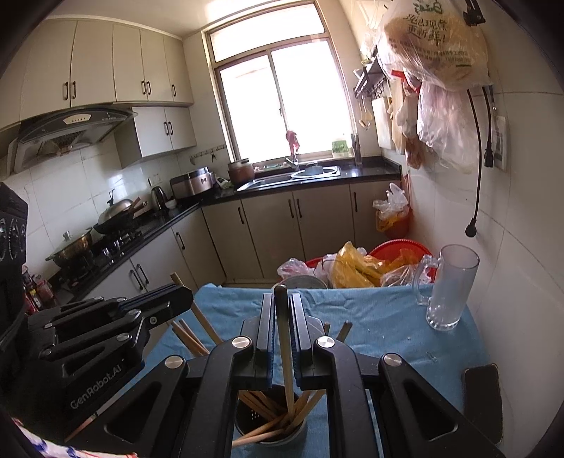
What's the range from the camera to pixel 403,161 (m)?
~1.021 m

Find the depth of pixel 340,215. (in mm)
~1348 mm

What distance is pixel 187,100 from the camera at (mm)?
~1588 mm

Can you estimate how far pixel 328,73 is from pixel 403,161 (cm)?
~110.0 cm

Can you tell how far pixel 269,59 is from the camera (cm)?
~142.2 cm

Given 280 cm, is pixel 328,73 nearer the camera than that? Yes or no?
yes

